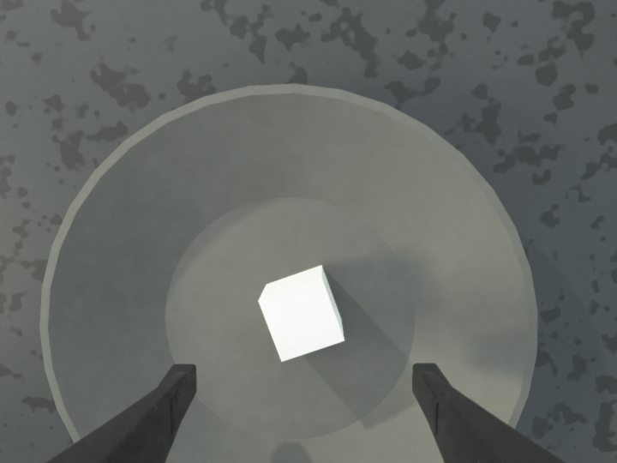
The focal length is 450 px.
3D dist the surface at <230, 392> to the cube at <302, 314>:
0.055 m
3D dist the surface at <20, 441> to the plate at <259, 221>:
0.140 m
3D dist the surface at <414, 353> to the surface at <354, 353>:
0.023 m
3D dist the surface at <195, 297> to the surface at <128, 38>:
0.102 m
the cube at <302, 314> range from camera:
0.152 m
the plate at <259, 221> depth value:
0.172 m
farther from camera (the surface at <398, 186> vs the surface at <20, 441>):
the surface at <20, 441>
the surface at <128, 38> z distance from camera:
0.168 m
